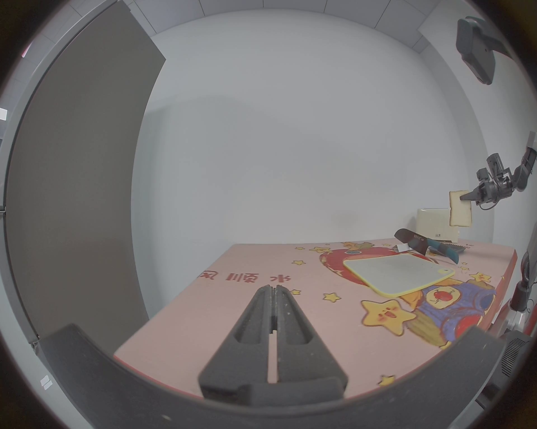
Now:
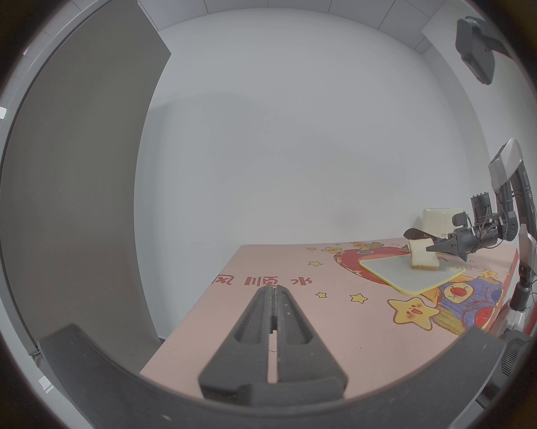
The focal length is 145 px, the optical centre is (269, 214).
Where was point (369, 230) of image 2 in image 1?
[361, 230]
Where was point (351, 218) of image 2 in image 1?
[342, 218]
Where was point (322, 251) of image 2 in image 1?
[310, 251]
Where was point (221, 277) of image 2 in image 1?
[206, 272]
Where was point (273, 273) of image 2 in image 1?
[255, 270]
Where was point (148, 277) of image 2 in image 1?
[146, 274]
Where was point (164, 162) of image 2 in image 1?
[161, 164]
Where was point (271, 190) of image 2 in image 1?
[262, 191]
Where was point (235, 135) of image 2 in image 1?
[227, 138]
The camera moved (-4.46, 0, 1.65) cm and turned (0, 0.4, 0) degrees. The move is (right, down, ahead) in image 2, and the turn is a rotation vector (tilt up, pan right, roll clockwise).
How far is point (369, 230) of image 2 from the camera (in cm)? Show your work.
Match in image 1: (361, 230)
Lens distortion: too large to triangulate
Depth: about 60.9 cm
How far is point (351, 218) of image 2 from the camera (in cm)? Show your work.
Match in image 1: (342, 218)
Lens distortion: too large to triangulate
Depth: about 60.8 cm
